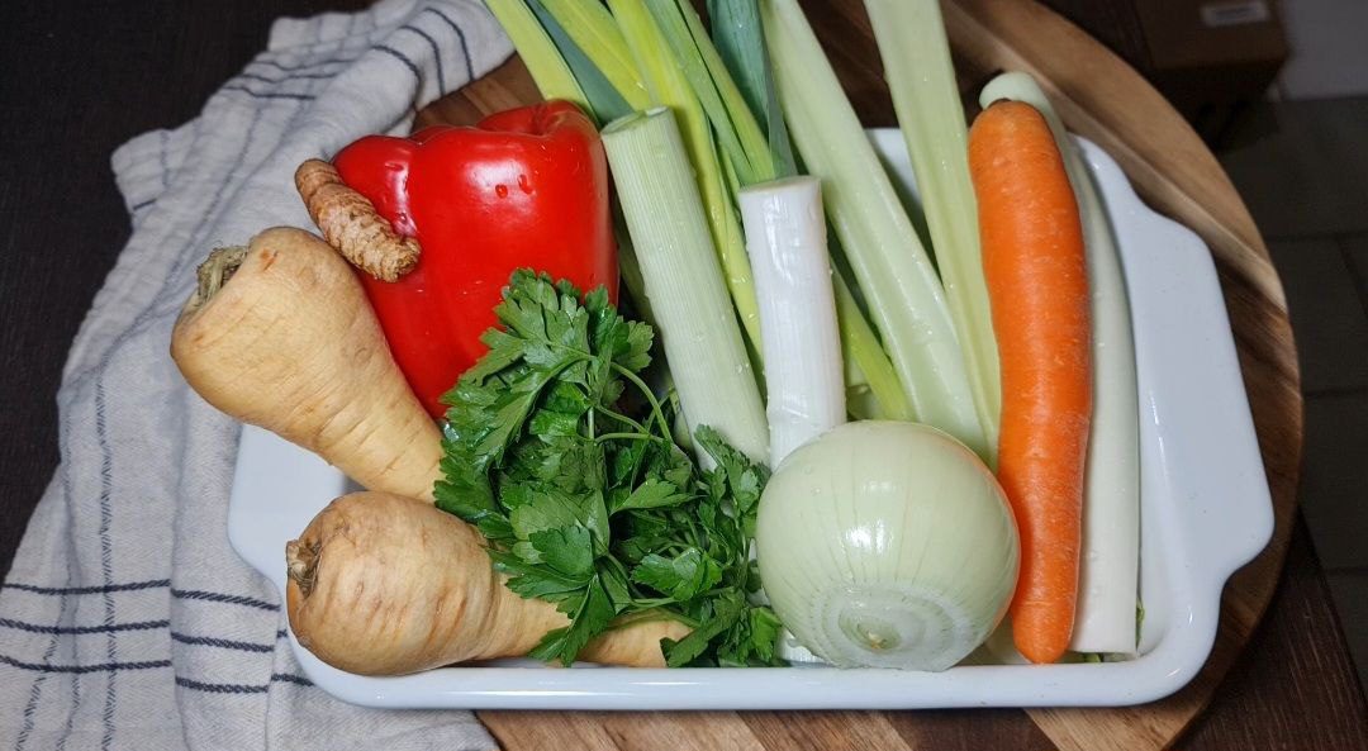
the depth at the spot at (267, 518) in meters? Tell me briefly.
Around 0.637 meters.
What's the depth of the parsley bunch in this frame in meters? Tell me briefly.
0.599 meters or so.
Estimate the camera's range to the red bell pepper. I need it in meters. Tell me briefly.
Depth: 0.637 meters.
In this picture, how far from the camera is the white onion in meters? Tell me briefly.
It's about 0.566 meters away.
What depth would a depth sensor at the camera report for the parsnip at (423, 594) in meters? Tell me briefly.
Approximately 0.594 meters.
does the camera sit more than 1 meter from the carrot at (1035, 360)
no
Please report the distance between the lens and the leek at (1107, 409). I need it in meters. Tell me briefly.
0.634 meters from the camera.
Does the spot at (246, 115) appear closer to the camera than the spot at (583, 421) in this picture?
no
